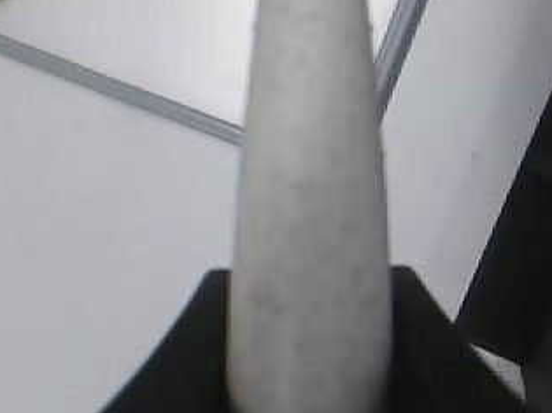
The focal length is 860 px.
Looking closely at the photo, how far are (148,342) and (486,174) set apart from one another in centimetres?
16.5

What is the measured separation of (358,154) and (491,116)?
0.27m

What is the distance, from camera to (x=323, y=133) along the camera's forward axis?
0.09 m

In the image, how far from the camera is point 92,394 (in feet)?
1.30

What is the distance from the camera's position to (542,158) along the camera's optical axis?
0.34 m

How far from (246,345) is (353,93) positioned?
30mm

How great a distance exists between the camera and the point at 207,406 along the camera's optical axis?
8.5 centimetres

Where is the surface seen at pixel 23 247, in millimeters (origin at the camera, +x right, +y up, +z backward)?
(-114, -18, -399)

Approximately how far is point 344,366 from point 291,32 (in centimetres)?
3.8

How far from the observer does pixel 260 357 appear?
0.289 feet

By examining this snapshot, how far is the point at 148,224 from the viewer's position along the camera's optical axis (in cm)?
38.4

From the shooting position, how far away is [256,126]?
96 millimetres

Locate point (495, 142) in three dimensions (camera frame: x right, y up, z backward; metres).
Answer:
(0.089, 0.026, -0.345)

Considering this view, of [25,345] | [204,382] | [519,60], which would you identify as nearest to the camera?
[204,382]

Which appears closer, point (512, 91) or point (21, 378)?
point (512, 91)

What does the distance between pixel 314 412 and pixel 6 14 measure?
1.125 ft

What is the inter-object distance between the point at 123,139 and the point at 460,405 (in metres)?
0.32

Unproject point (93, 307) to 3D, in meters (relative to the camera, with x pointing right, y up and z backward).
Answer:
(-0.081, -0.045, -0.394)

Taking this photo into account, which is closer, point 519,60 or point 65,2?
point 519,60

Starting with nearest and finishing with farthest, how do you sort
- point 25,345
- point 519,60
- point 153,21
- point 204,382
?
point 204,382 < point 519,60 < point 153,21 < point 25,345

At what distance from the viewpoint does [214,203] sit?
14.78 inches

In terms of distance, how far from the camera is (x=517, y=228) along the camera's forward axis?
342 mm
